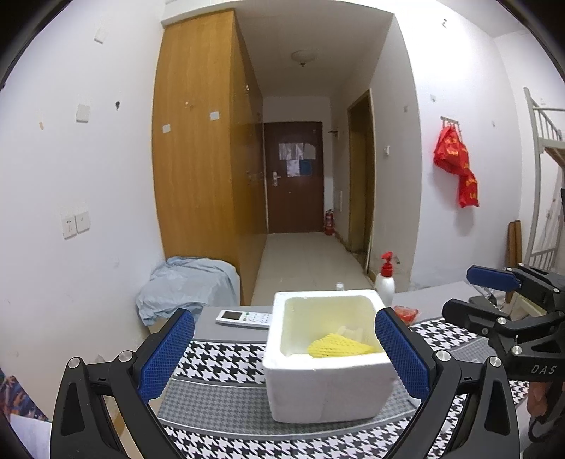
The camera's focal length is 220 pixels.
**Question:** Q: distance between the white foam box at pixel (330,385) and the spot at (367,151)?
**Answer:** about 2814 mm

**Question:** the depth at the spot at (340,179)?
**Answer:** about 3294 mm

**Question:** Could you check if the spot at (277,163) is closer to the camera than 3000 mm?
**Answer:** no

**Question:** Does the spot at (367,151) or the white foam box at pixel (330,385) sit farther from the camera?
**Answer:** the spot at (367,151)

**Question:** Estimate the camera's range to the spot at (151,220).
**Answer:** about 1302 mm

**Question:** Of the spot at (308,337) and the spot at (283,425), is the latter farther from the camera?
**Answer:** no

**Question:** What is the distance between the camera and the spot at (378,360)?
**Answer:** about 211 mm

